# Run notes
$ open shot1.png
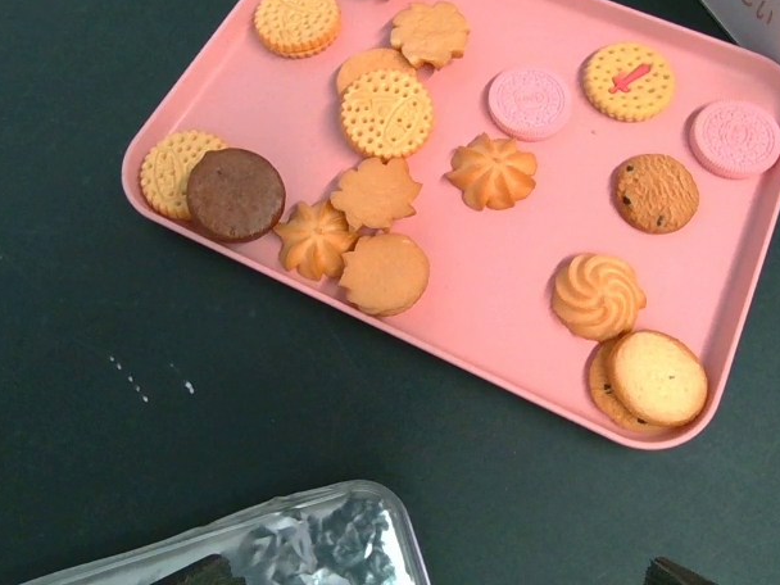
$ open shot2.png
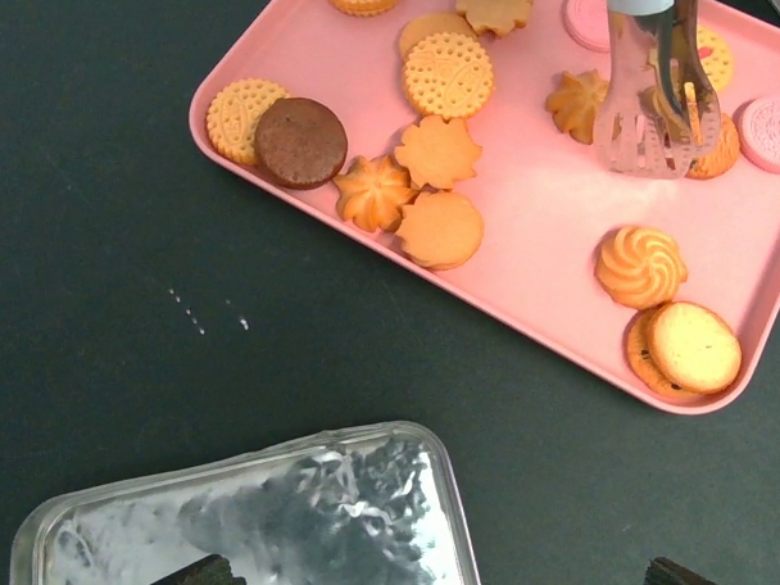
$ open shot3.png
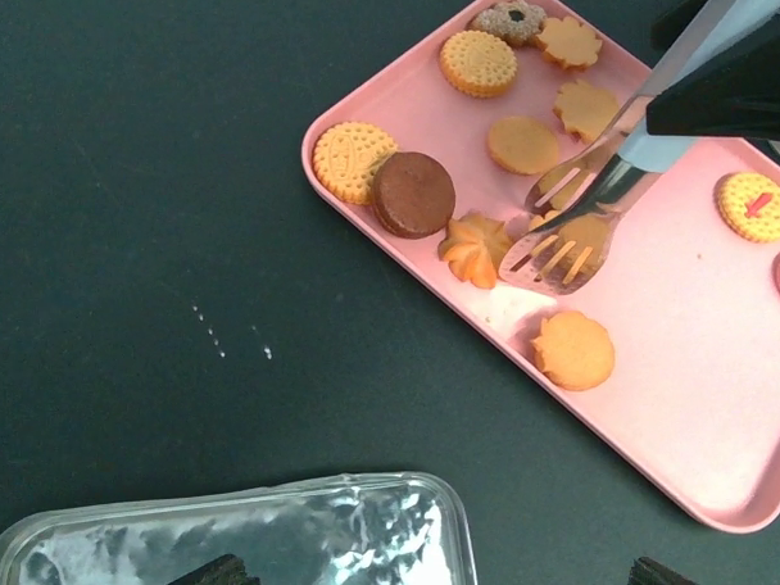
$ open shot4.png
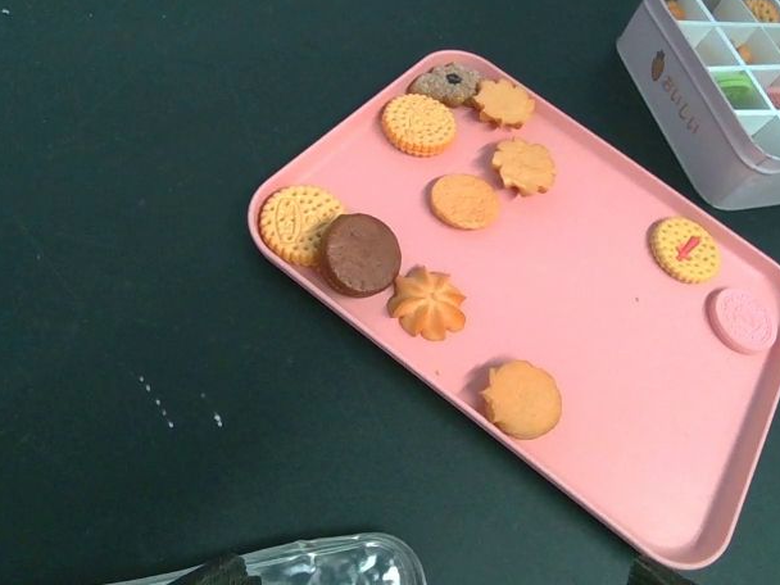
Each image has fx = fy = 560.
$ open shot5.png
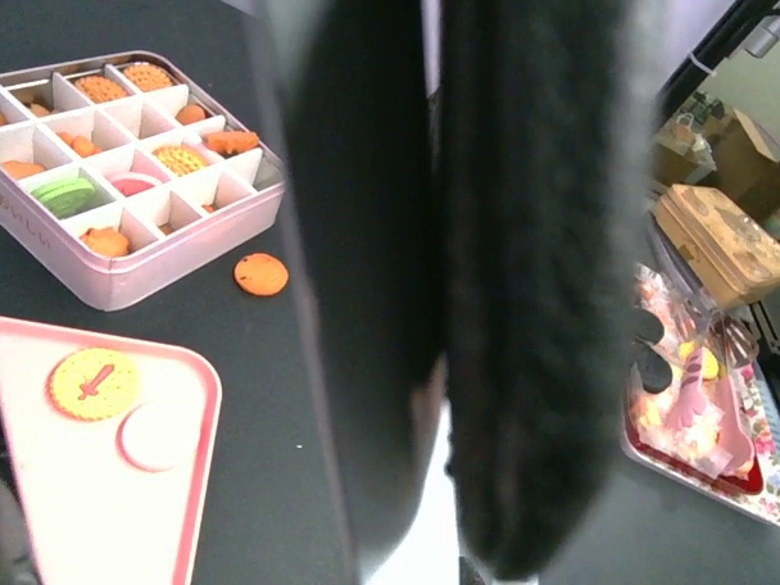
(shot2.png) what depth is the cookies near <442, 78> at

About 0.288 m.

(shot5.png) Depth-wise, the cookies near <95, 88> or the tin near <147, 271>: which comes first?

It's the tin.

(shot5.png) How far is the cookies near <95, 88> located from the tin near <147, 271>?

My estimate is 0.177 m.

